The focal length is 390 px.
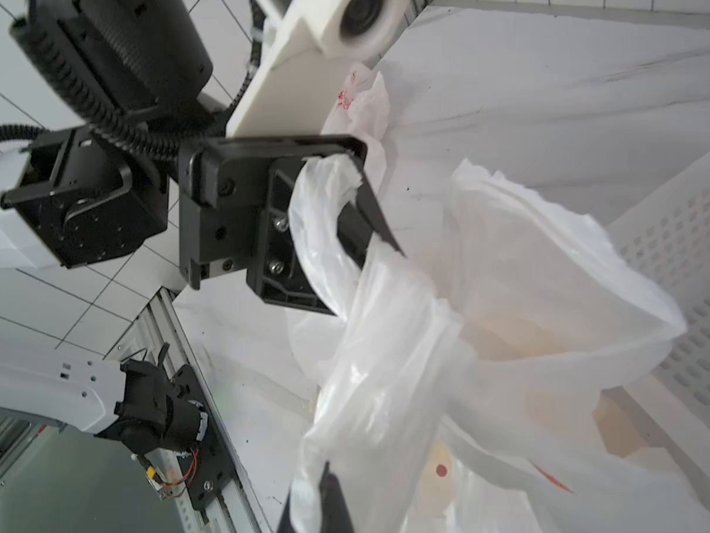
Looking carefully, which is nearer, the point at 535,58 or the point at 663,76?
the point at 663,76

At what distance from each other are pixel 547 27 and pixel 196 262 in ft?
1.987

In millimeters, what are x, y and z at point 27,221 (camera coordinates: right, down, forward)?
(-198, -26, 217)

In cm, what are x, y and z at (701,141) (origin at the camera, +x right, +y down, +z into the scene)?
(32.6, -11.0, 41.8)

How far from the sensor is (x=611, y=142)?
18.02 inches

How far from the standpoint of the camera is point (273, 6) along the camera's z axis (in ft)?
0.473

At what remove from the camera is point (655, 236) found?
0.311 meters

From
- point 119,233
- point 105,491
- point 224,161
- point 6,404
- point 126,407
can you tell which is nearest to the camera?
point 224,161

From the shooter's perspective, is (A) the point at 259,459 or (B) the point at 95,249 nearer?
(B) the point at 95,249

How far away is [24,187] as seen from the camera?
0.213 meters

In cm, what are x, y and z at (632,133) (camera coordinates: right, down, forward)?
(28.8, -12.9, 45.2)

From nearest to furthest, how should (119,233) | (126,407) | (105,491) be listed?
(119,233) → (126,407) → (105,491)

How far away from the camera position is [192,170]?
158 mm

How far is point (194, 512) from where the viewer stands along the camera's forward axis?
476mm

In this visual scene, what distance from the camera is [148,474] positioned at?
0.500m

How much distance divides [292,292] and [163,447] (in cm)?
42.4

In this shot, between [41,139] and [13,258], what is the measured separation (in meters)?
0.075

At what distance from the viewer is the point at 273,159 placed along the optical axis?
16.2 centimetres

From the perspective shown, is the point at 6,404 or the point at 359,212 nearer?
the point at 359,212

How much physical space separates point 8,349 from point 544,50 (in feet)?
2.323

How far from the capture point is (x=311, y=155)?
170mm

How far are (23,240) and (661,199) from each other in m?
0.433
